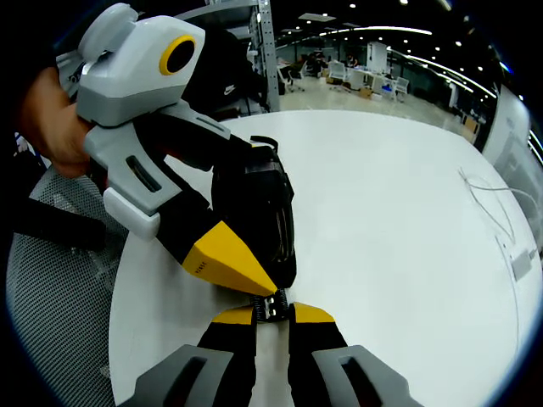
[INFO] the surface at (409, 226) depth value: 16.1cm
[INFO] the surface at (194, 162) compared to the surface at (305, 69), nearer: The surface at (194, 162)
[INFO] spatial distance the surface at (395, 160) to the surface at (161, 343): 39.1cm
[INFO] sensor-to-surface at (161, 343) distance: 10.4cm
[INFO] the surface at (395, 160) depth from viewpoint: 24.2cm
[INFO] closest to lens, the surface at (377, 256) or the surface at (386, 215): The surface at (377, 256)
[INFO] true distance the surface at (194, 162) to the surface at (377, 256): 18.7cm
